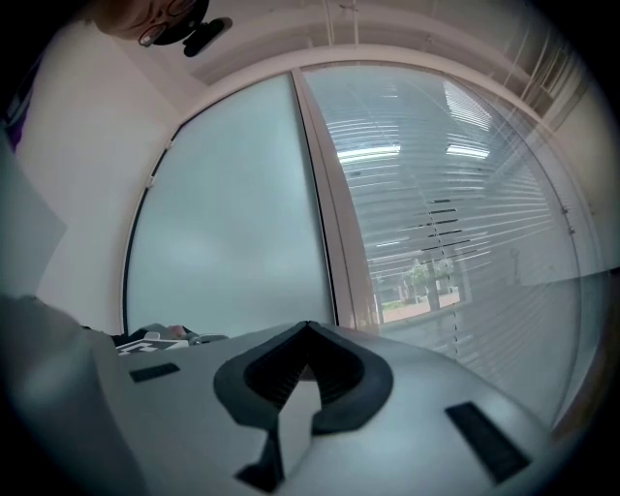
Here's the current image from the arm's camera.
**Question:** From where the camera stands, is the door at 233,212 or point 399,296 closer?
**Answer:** Point 399,296.

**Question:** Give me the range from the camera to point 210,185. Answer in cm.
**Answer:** Approximately 38.4 cm.

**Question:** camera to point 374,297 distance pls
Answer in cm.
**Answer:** Approximately 21.6 cm.

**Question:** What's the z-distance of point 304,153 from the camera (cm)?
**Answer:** Approximately 33.6 cm.

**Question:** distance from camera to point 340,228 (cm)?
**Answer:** Approximately 25.3 cm.

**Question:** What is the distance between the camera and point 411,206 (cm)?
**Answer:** Approximately 24.7 cm.

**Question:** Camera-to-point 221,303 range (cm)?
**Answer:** Approximately 27.8 cm.

